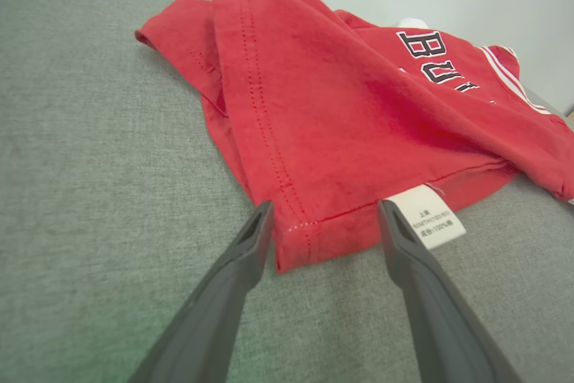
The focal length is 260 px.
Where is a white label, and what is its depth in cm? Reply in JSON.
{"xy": [435, 224], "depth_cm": 11.0}
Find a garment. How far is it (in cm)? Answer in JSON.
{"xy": [359, 110], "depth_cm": 14.5}
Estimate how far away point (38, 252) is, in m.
0.076
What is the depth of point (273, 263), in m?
0.097
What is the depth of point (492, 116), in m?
0.201
